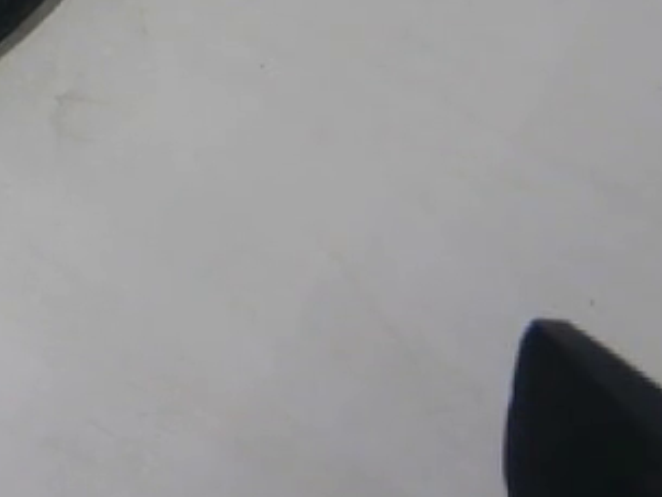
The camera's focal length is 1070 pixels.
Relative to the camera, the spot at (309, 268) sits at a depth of 14.1 inches.
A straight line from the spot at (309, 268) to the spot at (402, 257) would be 1.3 inches long.
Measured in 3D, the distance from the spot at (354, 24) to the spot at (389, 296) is 4.2 inches.
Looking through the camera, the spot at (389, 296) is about 14.3 inches away.
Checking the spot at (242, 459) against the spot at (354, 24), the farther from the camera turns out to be the spot at (354, 24).
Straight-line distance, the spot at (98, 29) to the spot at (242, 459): 6.2 inches.
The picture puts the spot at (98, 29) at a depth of 14.7 inches.
